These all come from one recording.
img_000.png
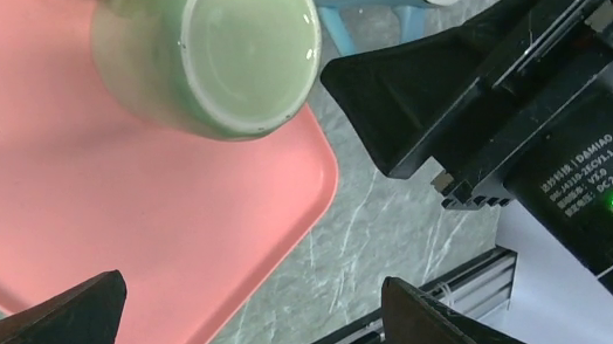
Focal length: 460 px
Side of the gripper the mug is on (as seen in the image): left
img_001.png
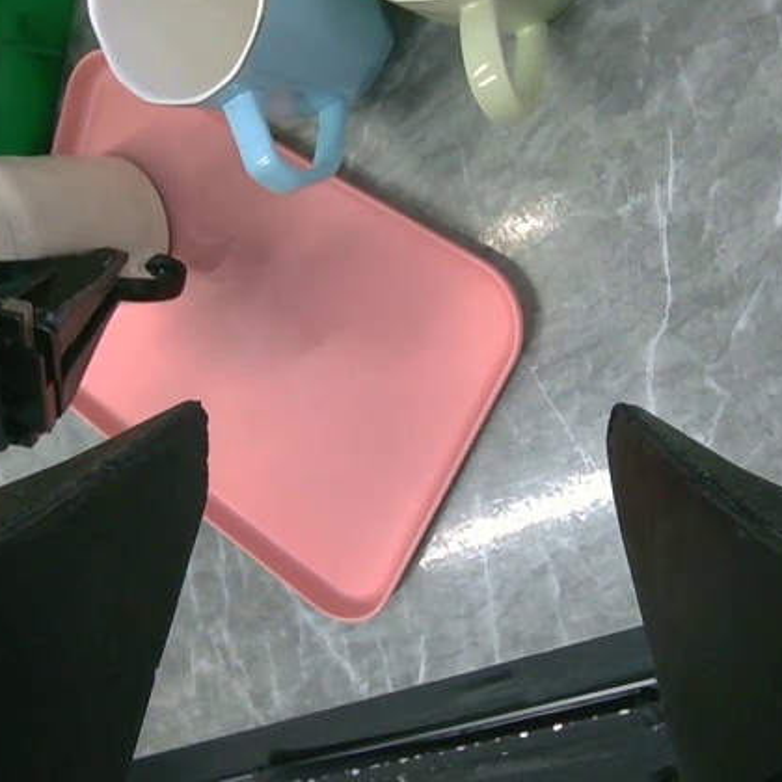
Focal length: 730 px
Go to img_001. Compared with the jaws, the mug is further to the left in the image.
